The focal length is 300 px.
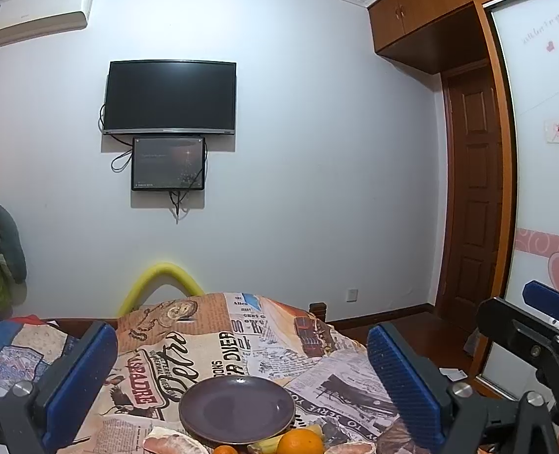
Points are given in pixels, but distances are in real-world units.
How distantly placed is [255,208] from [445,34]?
1.697 metres

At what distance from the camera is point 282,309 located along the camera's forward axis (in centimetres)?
93.7

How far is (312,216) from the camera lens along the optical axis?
190.3 cm

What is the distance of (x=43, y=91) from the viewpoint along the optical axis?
1.246 m

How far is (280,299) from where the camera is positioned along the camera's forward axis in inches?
74.74

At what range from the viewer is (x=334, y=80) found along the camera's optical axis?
1858mm

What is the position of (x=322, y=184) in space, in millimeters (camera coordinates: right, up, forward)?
(274, 267, 1903)

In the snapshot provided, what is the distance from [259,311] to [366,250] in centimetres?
137.2

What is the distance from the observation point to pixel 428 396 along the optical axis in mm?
70

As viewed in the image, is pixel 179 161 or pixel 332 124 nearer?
pixel 179 161

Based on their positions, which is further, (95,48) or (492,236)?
(492,236)

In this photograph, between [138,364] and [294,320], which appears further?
[294,320]

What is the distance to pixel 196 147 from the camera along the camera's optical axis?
1535mm

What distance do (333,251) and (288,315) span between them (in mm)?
1131

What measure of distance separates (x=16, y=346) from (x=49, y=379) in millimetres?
1095

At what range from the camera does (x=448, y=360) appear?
158.3 cm

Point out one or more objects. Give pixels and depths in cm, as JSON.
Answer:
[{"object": "empty dark purple plate", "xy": [237, 407], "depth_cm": 45.3}, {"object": "TV", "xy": [169, 98], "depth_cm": 146.0}, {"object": "cloth", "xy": [193, 354], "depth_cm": 64.1}]

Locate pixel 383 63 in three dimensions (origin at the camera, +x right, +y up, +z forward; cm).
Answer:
(82.6, 124.3, 198.7)
